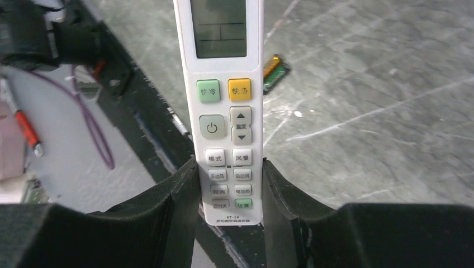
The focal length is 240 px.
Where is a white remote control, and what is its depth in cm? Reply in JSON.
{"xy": [219, 24], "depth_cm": 9.6}
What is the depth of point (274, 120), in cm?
27.9
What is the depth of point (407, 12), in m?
0.20
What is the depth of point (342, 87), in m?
0.24
